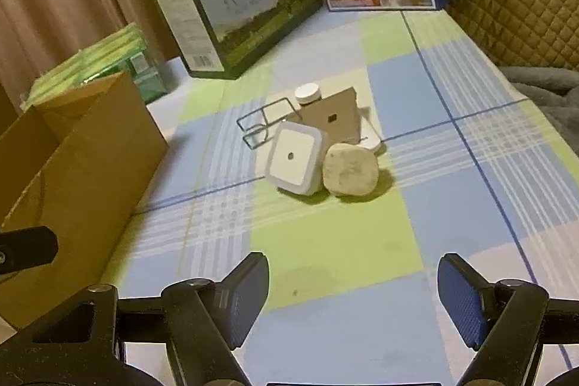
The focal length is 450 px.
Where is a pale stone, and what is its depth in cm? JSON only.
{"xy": [349, 171], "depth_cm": 40.2}
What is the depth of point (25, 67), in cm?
153.4
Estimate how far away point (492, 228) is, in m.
0.345
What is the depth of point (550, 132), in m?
0.410
